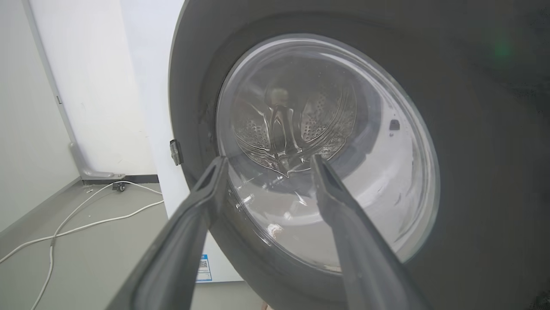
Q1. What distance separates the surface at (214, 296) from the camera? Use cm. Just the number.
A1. 59.6

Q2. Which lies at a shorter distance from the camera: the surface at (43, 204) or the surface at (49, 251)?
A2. surface at (49, 251)

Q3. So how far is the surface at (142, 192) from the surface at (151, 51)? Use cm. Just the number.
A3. 94.5

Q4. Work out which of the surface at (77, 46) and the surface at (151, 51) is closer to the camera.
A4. surface at (151, 51)

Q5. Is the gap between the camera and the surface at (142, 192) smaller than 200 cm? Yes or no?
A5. Yes

